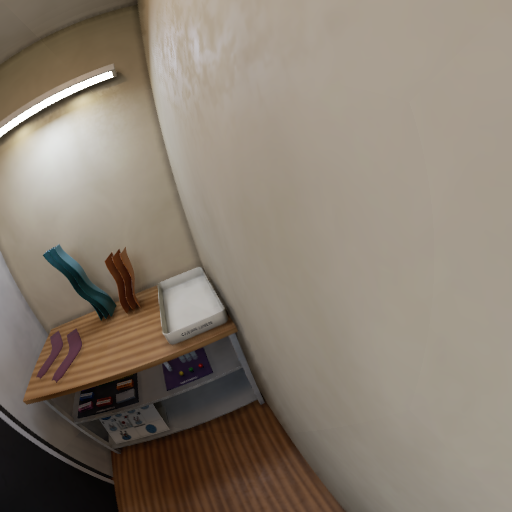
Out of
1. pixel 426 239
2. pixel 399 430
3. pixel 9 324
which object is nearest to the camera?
pixel 426 239

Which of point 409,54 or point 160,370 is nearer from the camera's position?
point 409,54

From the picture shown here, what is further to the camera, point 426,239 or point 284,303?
point 284,303

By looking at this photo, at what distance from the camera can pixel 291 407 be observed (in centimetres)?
51.5

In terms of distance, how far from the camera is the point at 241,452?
93.5cm

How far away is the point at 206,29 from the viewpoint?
6.26 inches

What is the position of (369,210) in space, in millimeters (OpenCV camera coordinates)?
(57, -23, 103)

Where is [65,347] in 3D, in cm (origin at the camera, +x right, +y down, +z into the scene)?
(-97.6, 46.9, 80.6)

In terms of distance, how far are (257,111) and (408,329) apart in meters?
0.186

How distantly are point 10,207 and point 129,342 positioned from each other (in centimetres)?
102.5

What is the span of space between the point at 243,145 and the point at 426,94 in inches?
7.10

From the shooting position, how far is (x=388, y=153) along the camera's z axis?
79 millimetres

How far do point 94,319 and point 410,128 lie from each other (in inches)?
55.04

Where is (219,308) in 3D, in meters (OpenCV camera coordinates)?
(-0.150, 0.215, 0.906)

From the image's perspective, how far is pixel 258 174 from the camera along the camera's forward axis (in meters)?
0.203

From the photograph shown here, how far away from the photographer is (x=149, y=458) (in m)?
0.898

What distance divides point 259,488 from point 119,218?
1.586 m

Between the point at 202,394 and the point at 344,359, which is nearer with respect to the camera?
the point at 344,359

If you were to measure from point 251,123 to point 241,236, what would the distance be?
180 mm

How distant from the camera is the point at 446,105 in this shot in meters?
0.045

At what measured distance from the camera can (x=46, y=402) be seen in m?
0.611

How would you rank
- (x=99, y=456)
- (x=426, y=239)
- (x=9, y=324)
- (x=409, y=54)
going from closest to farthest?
1. (x=409, y=54)
2. (x=426, y=239)
3. (x=9, y=324)
4. (x=99, y=456)

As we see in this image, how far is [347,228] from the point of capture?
4.88 inches
